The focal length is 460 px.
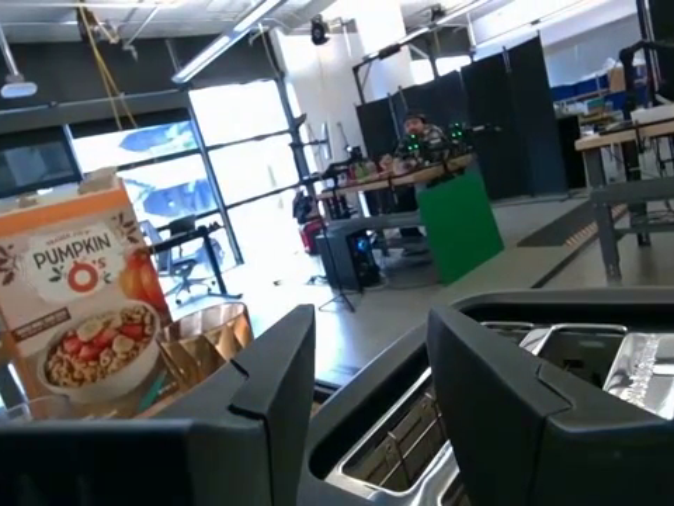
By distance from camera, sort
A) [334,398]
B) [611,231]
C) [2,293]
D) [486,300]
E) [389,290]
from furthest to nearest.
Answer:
[389,290]
[611,231]
[2,293]
[486,300]
[334,398]

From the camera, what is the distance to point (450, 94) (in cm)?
467.2

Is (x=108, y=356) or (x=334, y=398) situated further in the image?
(x=108, y=356)

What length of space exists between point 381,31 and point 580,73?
2120 mm

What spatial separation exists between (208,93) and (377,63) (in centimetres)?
179.7

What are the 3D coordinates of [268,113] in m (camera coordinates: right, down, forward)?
(-0.741, -1.520, 4.983)

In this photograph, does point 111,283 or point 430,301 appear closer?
point 111,283

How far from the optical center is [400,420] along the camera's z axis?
194 mm

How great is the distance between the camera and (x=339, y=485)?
0.511 ft

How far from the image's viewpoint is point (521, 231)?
3801 millimetres

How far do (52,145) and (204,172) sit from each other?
4.382 ft

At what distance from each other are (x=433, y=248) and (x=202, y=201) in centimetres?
263.5

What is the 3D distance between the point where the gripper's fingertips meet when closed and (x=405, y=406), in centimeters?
10.3

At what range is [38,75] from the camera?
4.05m

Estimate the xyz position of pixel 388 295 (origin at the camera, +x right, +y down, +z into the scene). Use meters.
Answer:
(0.354, 0.296, 3.160)

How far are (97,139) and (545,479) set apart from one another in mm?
4895

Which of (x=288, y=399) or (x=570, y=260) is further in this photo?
(x=570, y=260)

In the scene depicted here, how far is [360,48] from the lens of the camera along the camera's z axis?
16.298 ft

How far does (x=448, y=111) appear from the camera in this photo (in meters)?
4.69

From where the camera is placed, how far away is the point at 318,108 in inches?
193.07

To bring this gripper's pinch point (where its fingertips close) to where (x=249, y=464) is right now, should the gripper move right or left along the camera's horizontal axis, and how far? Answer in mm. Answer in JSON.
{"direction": "left", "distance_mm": 21}

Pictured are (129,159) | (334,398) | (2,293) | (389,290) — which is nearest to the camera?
(334,398)

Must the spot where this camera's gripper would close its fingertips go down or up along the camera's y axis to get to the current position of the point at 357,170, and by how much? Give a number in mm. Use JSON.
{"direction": "up", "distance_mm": 620}

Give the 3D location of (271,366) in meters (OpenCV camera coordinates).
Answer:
(-0.011, 0.018, 0.074)

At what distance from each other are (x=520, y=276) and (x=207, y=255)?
2.50 metres

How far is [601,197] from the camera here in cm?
247.7

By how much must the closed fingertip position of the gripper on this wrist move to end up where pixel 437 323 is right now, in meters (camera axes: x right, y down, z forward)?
(0.011, -0.003, -0.007)
